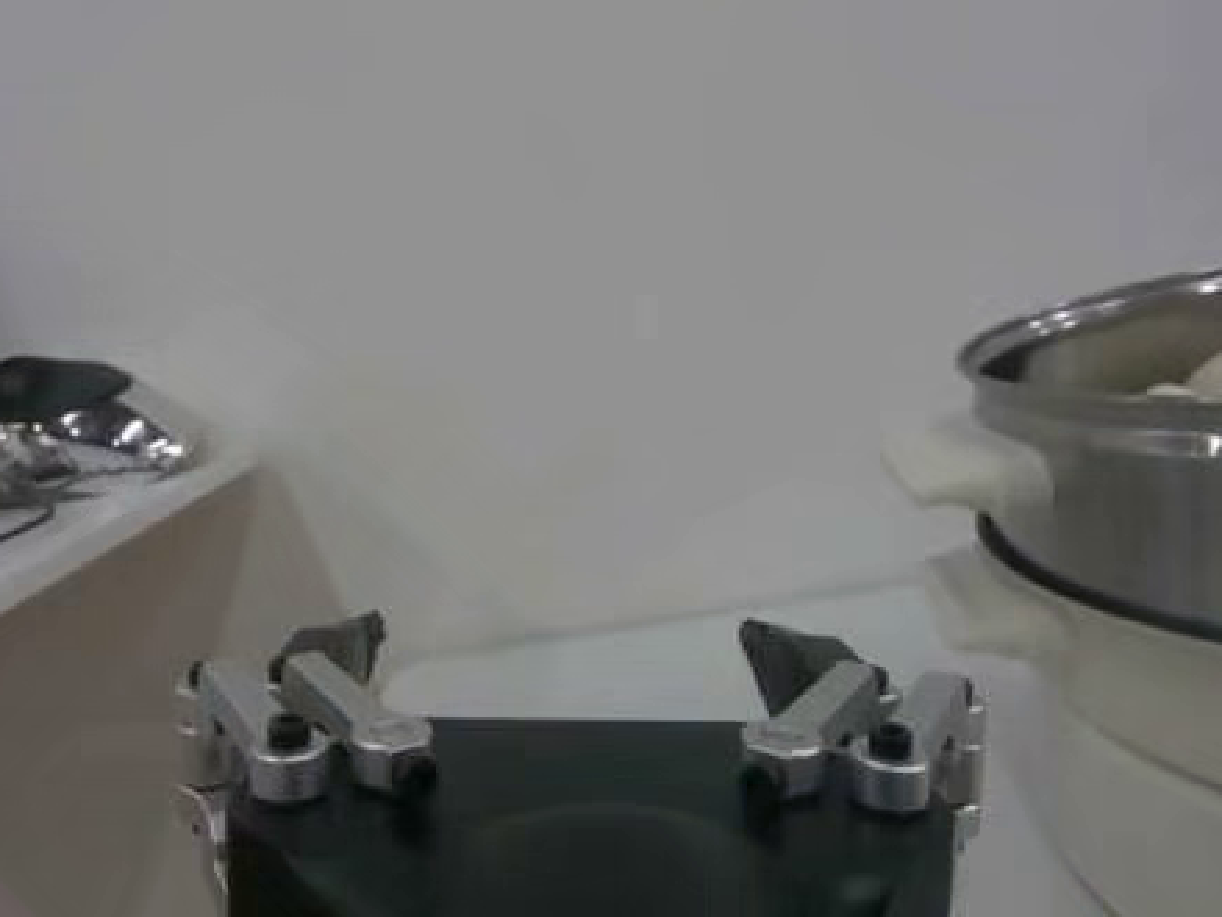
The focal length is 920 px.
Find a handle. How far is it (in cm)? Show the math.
Pixel: (953, 465)
Endpoints: (883, 449), (1048, 476)
Apparent size = sqrt((1048 - 883)**2 + (476 - 449)**2) = 167 px
Physical size ~ 6.0 cm
Distance = focal length * physical size / apparent size = 920 * 6.0 / 167 = 33.1 cm
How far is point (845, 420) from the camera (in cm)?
67.8
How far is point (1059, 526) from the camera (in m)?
0.308
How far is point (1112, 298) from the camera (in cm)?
43.2
